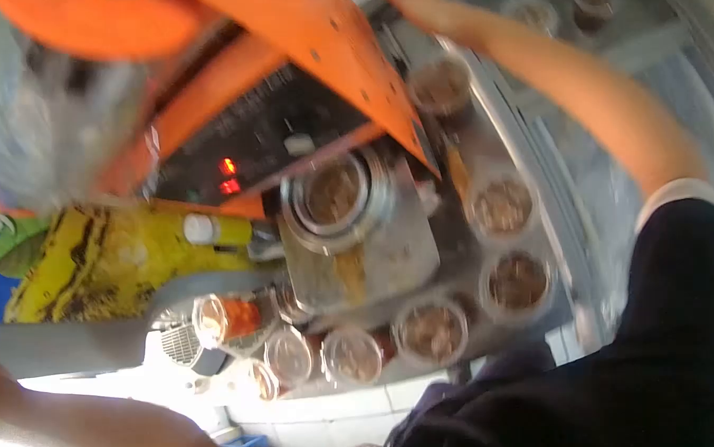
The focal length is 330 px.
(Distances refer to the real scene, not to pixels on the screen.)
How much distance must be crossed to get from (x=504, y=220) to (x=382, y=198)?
152 mm

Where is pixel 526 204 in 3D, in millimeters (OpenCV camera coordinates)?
(202, -22, 349)

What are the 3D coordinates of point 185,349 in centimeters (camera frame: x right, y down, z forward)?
(-40.5, 30.5, 65.8)

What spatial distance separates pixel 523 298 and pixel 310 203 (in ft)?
0.912

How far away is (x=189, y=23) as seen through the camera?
4.17 inches

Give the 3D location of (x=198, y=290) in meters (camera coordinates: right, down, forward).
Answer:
(-0.199, 0.086, 0.369)

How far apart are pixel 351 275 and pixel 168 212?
24.1 cm

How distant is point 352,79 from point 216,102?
0.332 feet

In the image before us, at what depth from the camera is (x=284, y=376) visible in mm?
489

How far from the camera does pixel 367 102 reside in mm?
236

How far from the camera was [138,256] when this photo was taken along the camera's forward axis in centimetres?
29.2

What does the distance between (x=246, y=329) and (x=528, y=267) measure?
1.470ft

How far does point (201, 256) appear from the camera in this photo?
0.383m

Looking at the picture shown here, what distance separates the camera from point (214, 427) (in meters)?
1.665

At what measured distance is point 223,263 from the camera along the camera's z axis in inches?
16.33

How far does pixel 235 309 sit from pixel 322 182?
0.898 feet

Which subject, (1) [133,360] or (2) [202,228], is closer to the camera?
(1) [133,360]

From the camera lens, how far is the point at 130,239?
291 millimetres

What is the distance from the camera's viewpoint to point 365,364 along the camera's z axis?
42.0cm
